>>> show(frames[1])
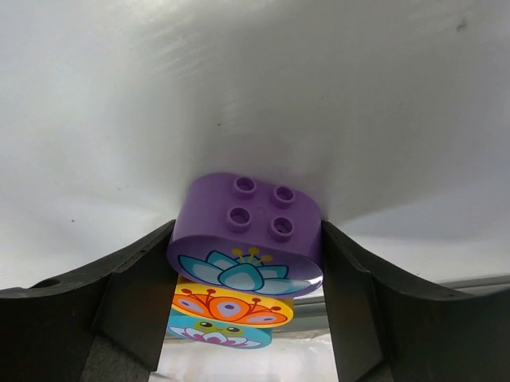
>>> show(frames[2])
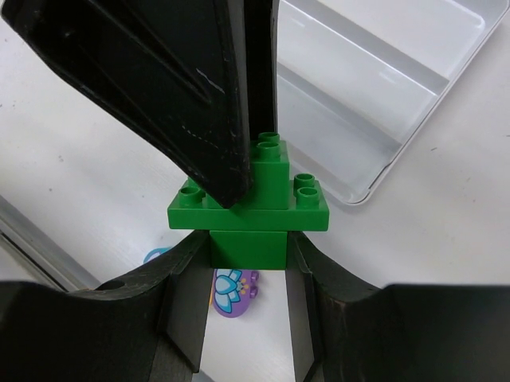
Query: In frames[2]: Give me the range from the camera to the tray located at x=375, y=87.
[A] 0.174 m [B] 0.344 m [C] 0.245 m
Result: B
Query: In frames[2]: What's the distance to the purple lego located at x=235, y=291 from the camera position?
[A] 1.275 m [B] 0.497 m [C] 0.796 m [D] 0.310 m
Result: D
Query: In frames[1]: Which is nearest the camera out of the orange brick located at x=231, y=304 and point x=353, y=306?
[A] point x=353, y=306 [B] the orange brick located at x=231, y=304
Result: A
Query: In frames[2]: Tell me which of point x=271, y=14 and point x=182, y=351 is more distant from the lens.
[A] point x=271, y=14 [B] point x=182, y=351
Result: A
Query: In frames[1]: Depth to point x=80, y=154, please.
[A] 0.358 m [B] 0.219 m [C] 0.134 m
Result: C
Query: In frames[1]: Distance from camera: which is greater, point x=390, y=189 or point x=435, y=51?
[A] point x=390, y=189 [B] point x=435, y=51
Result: A
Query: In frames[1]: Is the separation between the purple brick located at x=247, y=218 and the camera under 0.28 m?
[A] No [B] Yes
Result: B
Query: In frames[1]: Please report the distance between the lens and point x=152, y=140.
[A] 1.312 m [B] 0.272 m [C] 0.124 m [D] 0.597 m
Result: C
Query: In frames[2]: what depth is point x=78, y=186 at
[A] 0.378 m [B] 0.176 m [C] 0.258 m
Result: A
